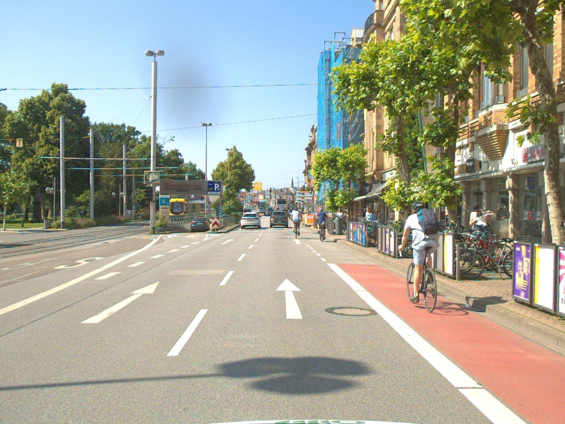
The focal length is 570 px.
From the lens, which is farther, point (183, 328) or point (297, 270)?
point (297, 270)

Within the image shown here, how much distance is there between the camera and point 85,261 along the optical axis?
20.2 meters

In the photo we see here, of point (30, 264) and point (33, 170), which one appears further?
point (33, 170)

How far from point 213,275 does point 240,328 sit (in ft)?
22.3

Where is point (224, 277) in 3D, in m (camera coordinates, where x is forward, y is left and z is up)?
(14.15, 1.43, -1.55)

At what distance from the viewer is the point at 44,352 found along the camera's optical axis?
6.73 m

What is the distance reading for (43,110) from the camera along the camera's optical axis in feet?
213

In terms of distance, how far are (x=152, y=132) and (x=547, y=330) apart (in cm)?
3742

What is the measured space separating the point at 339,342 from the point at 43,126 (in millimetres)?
65001

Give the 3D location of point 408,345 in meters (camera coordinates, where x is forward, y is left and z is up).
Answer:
(6.90, -1.52, -1.54)

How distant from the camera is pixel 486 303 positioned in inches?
379

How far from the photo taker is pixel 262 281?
13103 millimetres

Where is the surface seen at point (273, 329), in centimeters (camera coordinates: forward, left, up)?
(769, 12, -151)

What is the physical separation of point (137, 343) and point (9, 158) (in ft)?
249

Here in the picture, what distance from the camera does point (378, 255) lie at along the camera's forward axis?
20.3 meters

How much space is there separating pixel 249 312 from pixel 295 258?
34.3 feet

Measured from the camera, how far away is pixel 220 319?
8.52 meters

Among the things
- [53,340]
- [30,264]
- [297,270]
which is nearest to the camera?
[53,340]

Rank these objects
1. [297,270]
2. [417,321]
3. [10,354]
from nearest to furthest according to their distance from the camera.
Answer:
[10,354] → [417,321] → [297,270]

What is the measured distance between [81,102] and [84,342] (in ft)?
214

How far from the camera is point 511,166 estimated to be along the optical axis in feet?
66.5

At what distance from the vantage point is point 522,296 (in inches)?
365

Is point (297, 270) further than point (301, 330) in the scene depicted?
Yes
